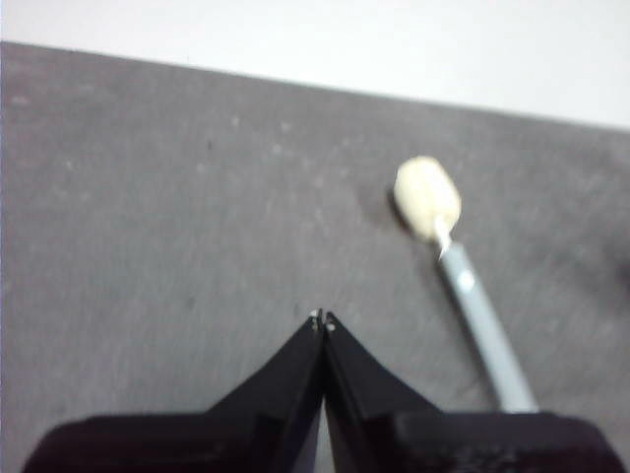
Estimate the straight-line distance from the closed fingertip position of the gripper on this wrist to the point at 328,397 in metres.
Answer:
0.024

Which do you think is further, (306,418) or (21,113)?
(21,113)

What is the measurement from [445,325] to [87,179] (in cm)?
33.1

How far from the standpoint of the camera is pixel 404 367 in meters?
0.292

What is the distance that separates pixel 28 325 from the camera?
265mm

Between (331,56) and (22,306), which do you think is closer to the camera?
(22,306)

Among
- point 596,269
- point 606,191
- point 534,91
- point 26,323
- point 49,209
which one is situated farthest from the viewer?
point 534,91

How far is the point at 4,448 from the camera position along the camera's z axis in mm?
207

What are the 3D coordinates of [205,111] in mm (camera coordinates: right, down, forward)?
(-153, -164, 585)

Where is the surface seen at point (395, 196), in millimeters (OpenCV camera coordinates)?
(73, -41, 450)

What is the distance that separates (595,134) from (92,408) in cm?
91.6

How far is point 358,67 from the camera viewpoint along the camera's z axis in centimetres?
74.4

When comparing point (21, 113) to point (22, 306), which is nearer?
point (22, 306)

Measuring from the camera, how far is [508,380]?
0.285m

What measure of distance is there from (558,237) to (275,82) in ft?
1.614

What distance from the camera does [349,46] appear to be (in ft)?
2.368

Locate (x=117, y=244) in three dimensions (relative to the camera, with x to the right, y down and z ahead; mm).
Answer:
(-154, 6, 338)

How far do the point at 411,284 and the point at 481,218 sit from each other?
0.169 meters

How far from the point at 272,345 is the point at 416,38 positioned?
2.016 ft

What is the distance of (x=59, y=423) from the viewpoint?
0.222 meters

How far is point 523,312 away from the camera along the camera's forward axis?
36.5 centimetres

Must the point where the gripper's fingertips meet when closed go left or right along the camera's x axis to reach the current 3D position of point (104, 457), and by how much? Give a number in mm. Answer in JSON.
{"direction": "left", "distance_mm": 25}

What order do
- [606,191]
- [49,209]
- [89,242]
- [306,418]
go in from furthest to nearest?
[606,191] > [49,209] > [89,242] > [306,418]

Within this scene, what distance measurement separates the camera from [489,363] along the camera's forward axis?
295 mm

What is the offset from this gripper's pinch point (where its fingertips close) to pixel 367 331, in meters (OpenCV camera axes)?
(0.032, 0.039, 0.180)

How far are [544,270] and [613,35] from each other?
56.9 centimetres

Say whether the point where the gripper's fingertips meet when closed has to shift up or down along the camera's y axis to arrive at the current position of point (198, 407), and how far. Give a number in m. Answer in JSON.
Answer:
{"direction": "down", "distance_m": 0.065}
